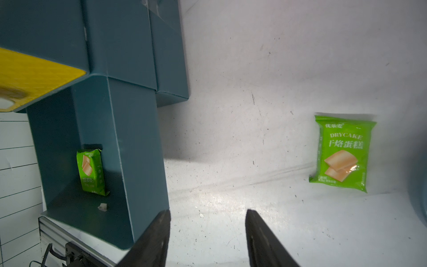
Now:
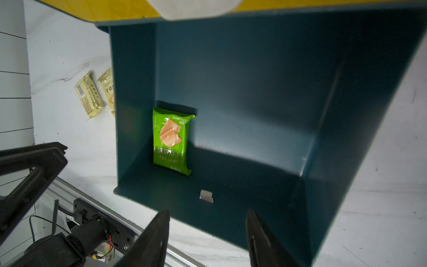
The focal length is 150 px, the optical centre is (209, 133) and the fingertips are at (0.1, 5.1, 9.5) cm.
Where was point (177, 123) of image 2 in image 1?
[88, 157]
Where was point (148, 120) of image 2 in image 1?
[73, 160]
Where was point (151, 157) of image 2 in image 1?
[81, 186]
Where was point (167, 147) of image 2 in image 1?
[87, 176]
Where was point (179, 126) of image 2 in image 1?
[89, 159]
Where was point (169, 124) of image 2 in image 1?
[85, 159]
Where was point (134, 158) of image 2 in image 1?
[62, 189]
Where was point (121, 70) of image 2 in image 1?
[38, 132]
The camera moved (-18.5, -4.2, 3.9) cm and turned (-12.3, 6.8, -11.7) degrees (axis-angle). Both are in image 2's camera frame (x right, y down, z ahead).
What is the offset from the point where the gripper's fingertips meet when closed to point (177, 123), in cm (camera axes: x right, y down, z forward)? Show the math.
In image 1: (88, 157)
Lens distortion: small
Corrected for the turn = (88, 157) rotated by (12.3, -6.8, 11.7) degrees = (55, 96)
Disparity in x = 55 - 177 = -122 px
Pixels from centre = 55 - 209 = -154 px
Depth = (focal length * move right - pixels from centre * move ahead) / disparity = (150 * (-18.5) - (-154) * 3.9) / (-122) = (-2775 - (-600.6)) / (-122) = -2174.4 / (-122) = 17.8 cm
Right of the camera = (x - centre x) * depth / focal length = (177 - 209) * 17.8 / 150 = -3.8 cm
Down from the camera = (y - centre y) * depth / focal length = (123 - 133) * 17.8 / 150 = -1.2 cm
From the fingertips = (right, down, depth) - fingertips = (-3.8, -1.2, 17.8) - (0.1, 5.1, 9.5) = (-3.9, -6.3, 8.3) cm
Is that point where the fingertips would close? no
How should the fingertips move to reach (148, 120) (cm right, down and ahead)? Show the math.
In image 1: (73, 160)
Lens distortion: small
Corrected for the turn = (73, 160) rotated by (12.3, -6.8, 11.7) degrees = (36, 95)
Disparity in x = 36 - 148 = -112 px
Pixels from centre = 36 - 209 = -173 px
Depth = (focal length * move right - pixels from centre * move ahead) / disparity = (150 * (-18.5) - (-173) * 3.9) / (-112) = (-2775 - (-674.7)) / (-112) = -2100.3 / (-112) = 18.8 cm
Right of the camera = (x - centre x) * depth / focal length = (148 - 209) * 18.8 / 150 = -7.6 cm
Down from the camera = (y - centre y) * depth / focal length = (120 - 133) * 18.8 / 150 = -1.6 cm
From the fingertips = (right, down, depth) - fingertips = (-7.6, -1.6, 18.8) - (0.1, 5.1, 9.5) = (-7.7, -6.7, 9.3) cm
Is that point where the fingertips would close? no
